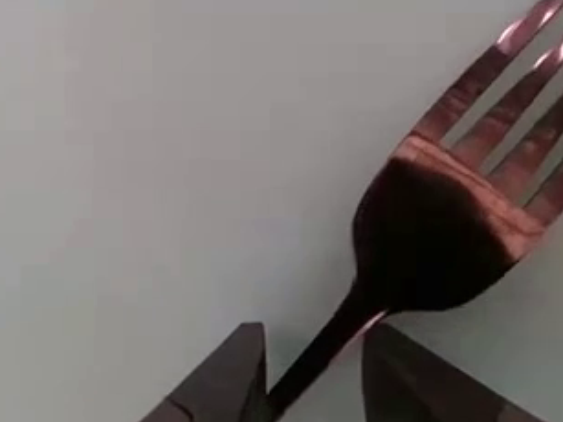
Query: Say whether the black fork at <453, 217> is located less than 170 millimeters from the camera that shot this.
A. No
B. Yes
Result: B. Yes
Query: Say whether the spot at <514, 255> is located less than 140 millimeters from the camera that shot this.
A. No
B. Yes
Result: B. Yes
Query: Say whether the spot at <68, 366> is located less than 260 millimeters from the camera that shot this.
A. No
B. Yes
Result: B. Yes
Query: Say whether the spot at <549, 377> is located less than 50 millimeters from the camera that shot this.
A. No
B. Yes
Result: A. No
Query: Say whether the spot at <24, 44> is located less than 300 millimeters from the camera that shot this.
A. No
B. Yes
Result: B. Yes
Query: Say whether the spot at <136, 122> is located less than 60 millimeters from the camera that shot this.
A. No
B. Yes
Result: A. No
